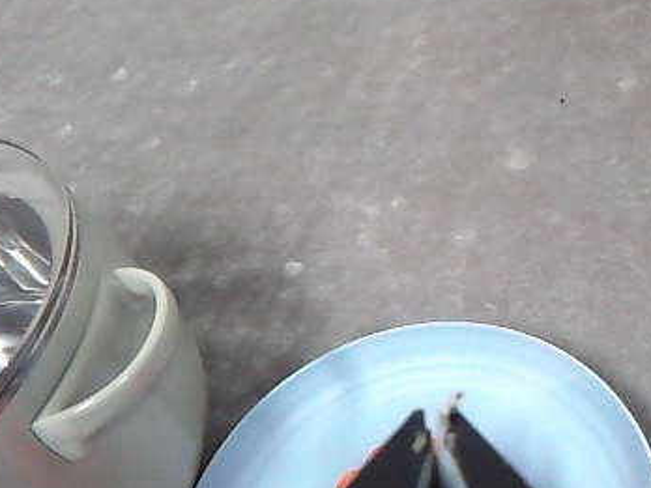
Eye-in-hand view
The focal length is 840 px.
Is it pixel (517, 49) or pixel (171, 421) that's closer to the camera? Pixel (171, 421)
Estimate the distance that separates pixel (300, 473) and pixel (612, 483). Around 5.5 inches
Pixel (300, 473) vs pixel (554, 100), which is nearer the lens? Pixel (300, 473)
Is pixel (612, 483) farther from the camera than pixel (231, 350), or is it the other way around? Pixel (231, 350)
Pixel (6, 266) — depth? Around 17.4 inches
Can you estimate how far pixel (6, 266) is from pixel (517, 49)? Around 13.3 inches
